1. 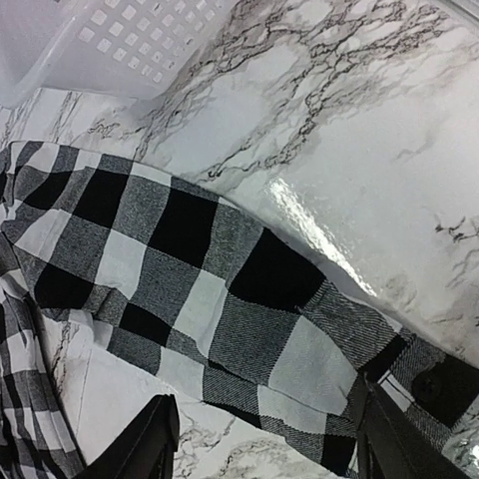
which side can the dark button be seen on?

Right

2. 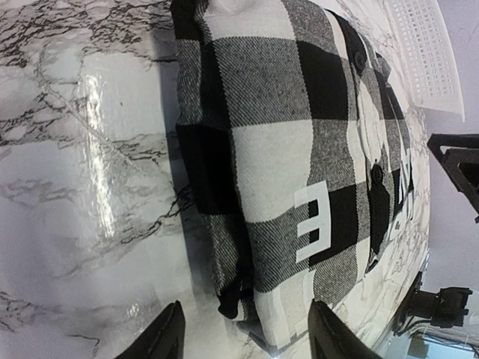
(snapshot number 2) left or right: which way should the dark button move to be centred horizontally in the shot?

Left

